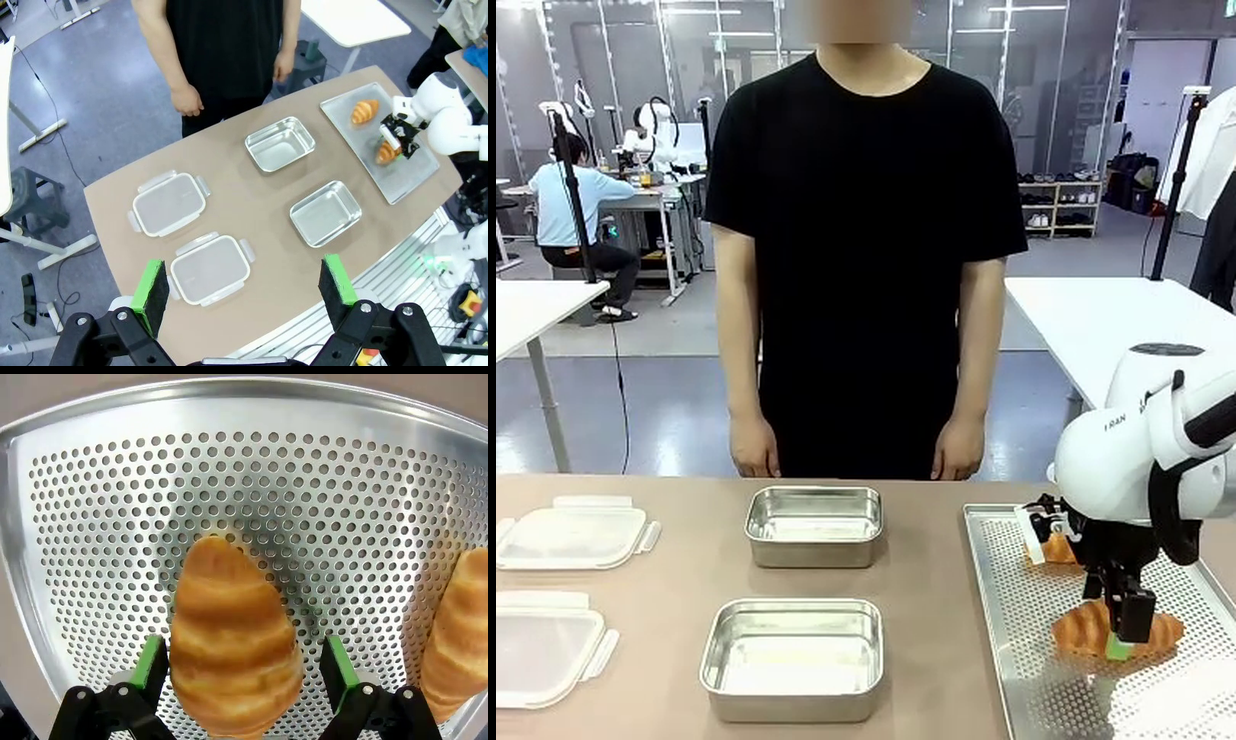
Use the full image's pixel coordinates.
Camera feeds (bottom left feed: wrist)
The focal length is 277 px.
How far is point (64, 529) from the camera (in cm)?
13.6
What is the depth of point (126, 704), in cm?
8.2
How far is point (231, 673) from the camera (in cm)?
11.2
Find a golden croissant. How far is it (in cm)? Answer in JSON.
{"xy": [232, 656], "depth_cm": 11.2}
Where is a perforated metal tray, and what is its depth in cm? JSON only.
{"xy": [343, 488], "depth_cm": 12.7}
